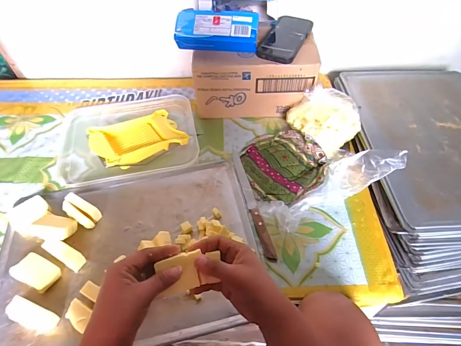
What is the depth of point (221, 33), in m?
0.610
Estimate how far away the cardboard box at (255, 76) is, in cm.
72.0
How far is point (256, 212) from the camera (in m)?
0.592
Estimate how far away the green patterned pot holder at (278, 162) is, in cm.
63.2
